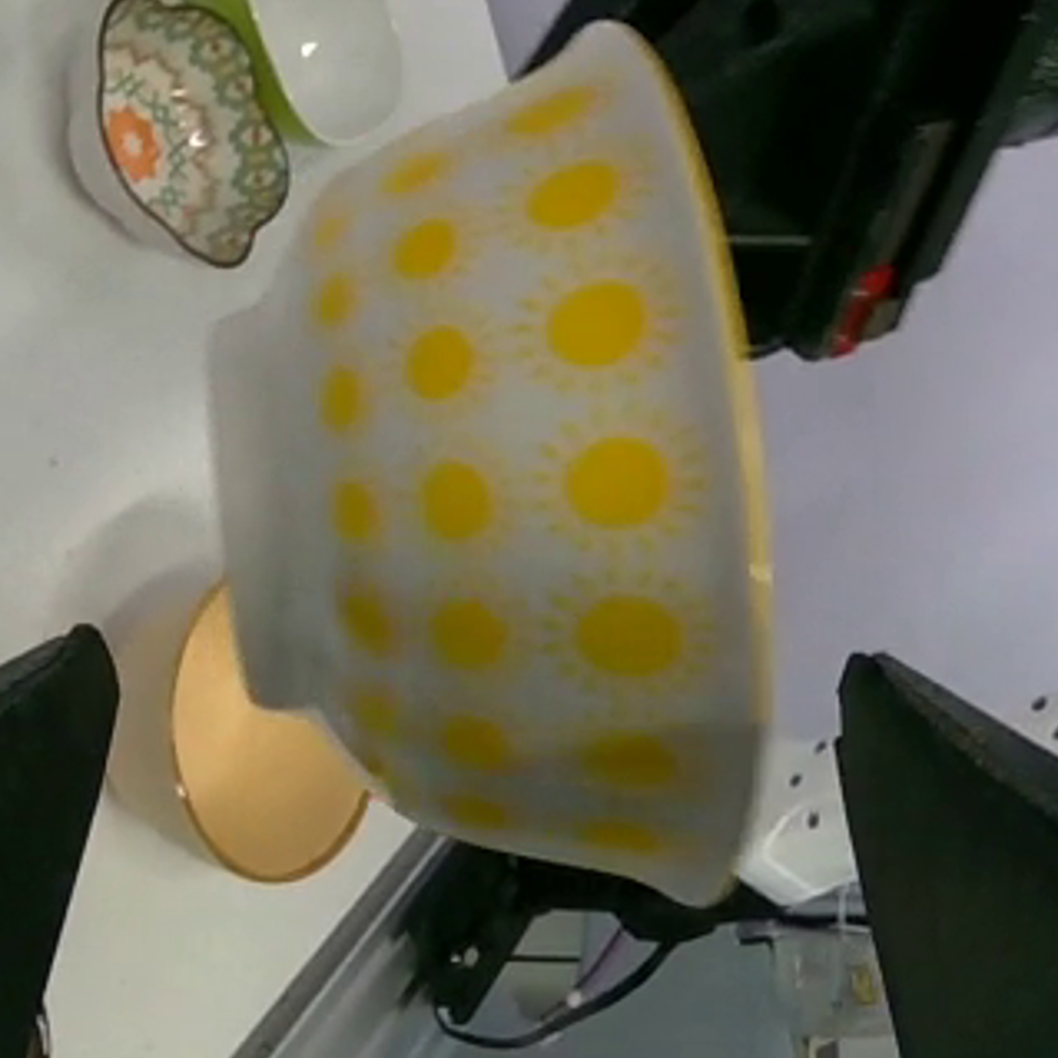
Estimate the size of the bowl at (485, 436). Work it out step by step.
Actual span ~ 8.8 cm
Opposite edges: (452, 117), (530, 852)
Span in the image = sqrt((530 - 452)**2 + (852 - 117)**2) = 739 px
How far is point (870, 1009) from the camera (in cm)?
104.7
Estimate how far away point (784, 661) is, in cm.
91.6
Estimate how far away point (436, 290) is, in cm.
13.6
